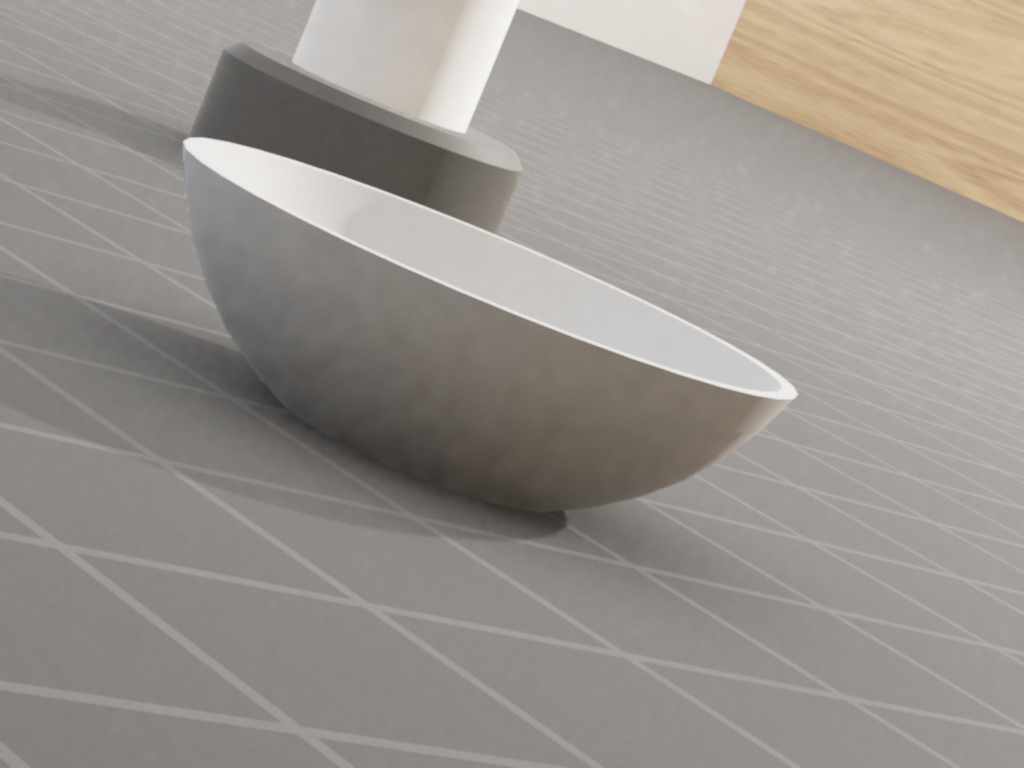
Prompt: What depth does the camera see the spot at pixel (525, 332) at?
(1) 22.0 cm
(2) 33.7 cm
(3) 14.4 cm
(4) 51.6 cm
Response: 4

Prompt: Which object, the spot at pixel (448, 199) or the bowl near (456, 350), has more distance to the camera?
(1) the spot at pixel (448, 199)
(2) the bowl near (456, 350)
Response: 1

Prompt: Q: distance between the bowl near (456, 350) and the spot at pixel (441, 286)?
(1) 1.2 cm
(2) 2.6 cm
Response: 1

